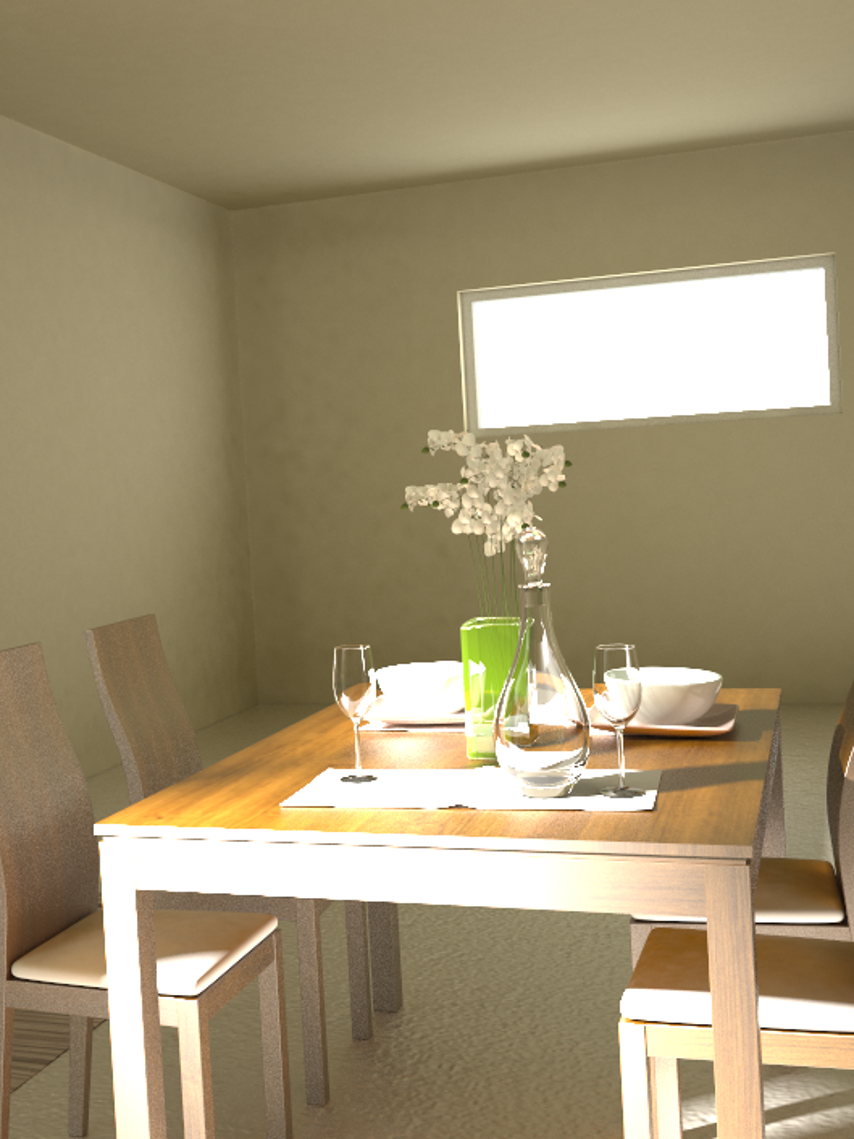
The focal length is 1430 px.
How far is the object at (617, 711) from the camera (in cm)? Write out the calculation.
Opposite edges: (614, 643), (626, 797)
Physical size ≈ 24.5 cm
Apparent size = sqrt((626 - 614)^2 + (797 - 643)^2) = 154 px
Distance from the camera = focal length * physical size / apparent size = 1430 * 24.5 / 154 = 227.5 cm
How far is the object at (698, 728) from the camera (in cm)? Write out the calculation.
Opposite edges: (590, 722), (735, 720)
Physical size ≈ 28.5 cm
Apparent size = sqrt((735 - 590)^2 + (722 - 720)^2) = 145 px
Distance from the camera = focal length * physical size / apparent size = 1430 * 28.5 / 145 = 281.1 cm
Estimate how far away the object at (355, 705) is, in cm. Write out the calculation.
Opposite edges: (350, 645), (365, 782)
Physical size ≈ 24.0 cm
Apparent size = sqrt((365 - 350)^2 + (782 - 645)^2) = 138 px
Distance from the camera = focal length * physical size / apparent size = 1430 * 24.0 / 138 = 248.7 cm
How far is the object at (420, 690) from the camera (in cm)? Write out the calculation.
Opposite edges: (380, 689), (463, 689)
Physical size ≈ 17.8 cm
Apparent size = 463 - 380 = 83 px
Distance from the camera = focal length * physical size / apparent size = 1430 * 17.8 / 83 = 306.7 cm
